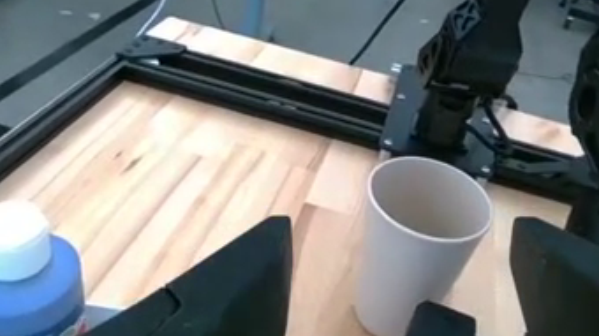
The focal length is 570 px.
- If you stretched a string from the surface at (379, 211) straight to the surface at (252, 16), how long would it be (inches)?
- approx. 81.5 inches
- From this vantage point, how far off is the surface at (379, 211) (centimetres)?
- approx. 35.0 centimetres
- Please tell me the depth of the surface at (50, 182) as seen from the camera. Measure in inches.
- approx. 20.2 inches
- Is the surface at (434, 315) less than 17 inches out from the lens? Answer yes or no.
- yes
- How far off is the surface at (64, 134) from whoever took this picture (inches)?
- approx. 22.4 inches
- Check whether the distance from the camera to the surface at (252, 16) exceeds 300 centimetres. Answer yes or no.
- no
